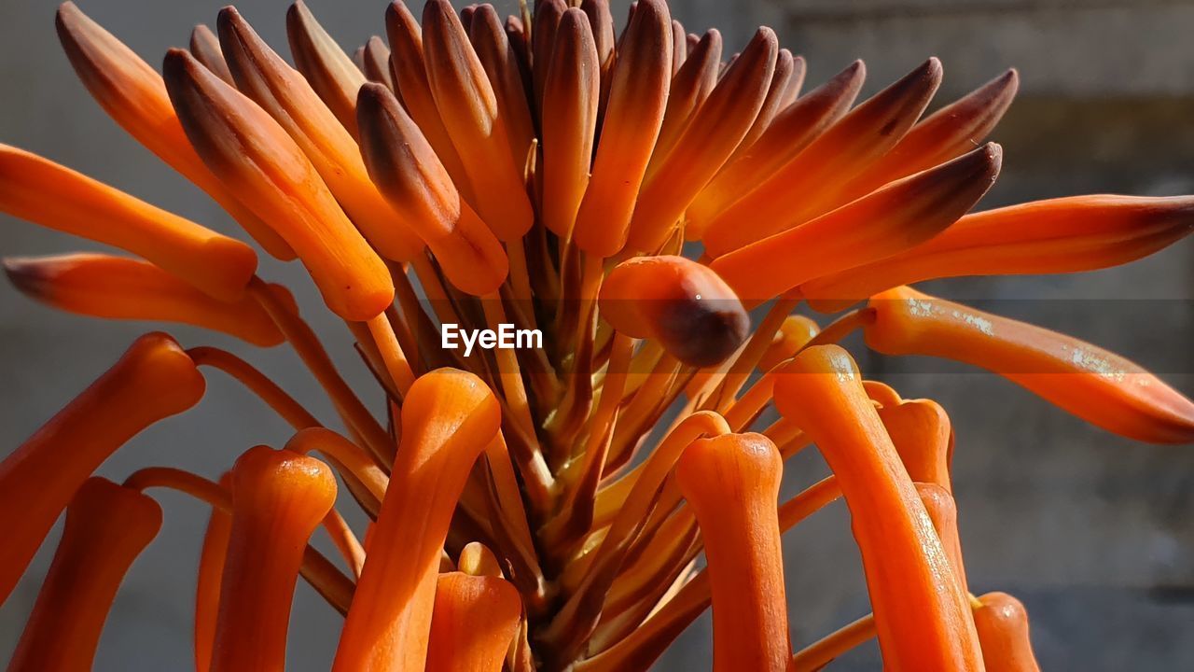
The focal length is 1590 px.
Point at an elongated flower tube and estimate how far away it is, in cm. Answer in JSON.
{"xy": [864, 228], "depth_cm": 14.9}
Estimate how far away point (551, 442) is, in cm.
18.1
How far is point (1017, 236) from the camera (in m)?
0.16
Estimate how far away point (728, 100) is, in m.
0.16
